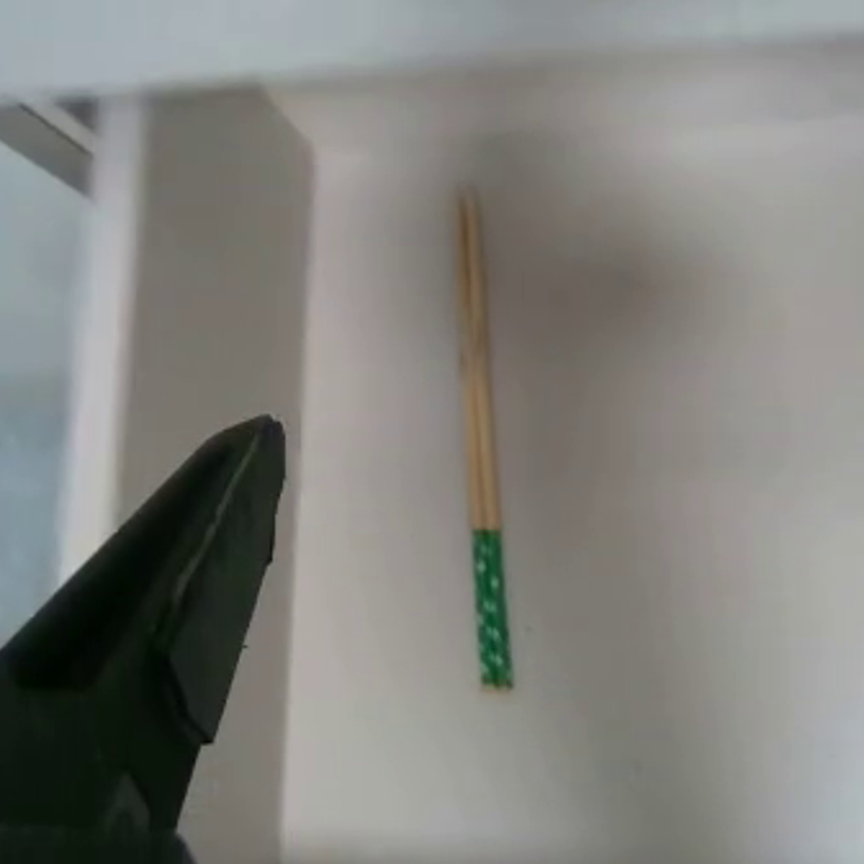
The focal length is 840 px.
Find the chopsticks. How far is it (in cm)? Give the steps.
Pixel: (484, 441)
Edge pixels: (462, 196), (496, 689)
Size in pixels = √((496 - 462)² + (689 - 196)²) = 494 px
Real size ≈ 23.5 cm
Depth = focal length × real size / size in pixels = 840 × 23.5 / 494 = 40.0 cm
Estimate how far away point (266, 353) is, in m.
0.380
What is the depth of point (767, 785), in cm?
36.2
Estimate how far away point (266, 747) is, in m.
0.378
